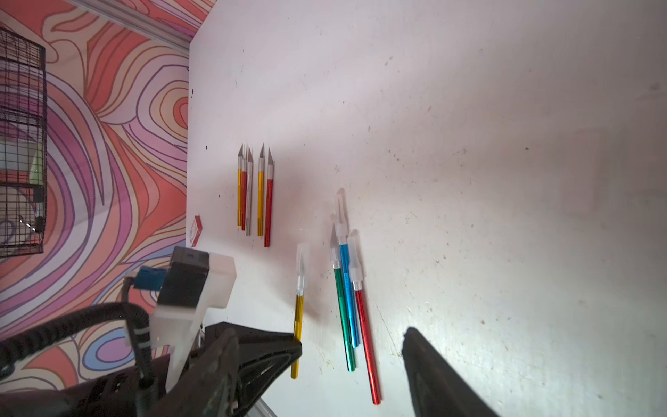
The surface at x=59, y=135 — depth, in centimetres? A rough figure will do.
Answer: 54 cm
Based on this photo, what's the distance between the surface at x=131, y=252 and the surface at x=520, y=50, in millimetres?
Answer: 828 mm
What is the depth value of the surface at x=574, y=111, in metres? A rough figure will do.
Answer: 0.13 m
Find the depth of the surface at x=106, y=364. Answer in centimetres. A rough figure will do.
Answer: 59 cm
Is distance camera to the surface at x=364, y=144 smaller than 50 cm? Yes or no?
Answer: yes
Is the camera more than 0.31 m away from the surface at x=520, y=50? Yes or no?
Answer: no
